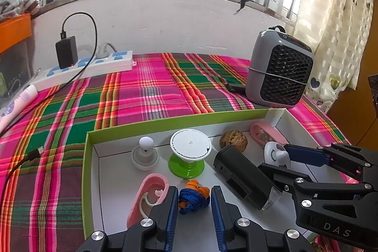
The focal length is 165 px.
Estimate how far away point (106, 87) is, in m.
0.236
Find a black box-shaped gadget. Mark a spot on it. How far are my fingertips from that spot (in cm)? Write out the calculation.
Where the fingertips would meet: at (193, 192), depth ≈ 13.1 cm
Black box-shaped gadget: at (244, 178), depth ≈ 12.7 cm
Ahead = object depth - fingertip depth = 12.7 - 13.1 = -0.4 cm
Right of the fingertips ≈ 4.1 cm
Down from the fingertips ≈ -1.1 cm
Distance = √(ahead² + right² + down²) = √((-0.4)² + 4.1² + (-1.1)²) = 4.3 cm
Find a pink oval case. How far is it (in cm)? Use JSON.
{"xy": [148, 197], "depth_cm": 11.4}
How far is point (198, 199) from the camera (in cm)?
11.7
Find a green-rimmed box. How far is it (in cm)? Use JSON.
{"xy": [167, 122], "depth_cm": 14.6}
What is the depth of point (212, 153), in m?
0.170
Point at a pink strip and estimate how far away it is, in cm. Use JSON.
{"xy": [264, 132], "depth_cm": 17.7}
